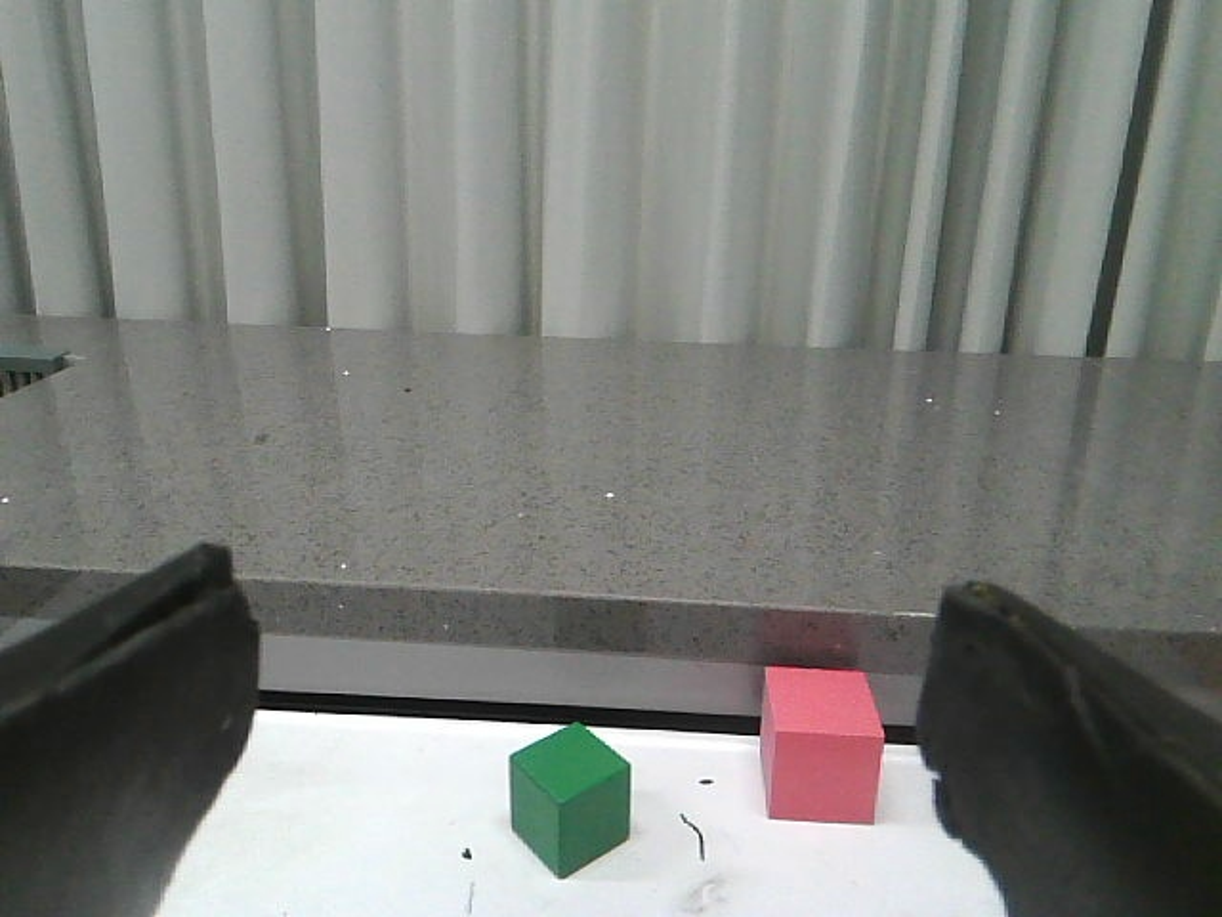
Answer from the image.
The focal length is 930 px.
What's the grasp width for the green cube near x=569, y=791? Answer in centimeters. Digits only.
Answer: 7.4
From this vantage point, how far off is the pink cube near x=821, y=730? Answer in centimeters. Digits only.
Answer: 51.5
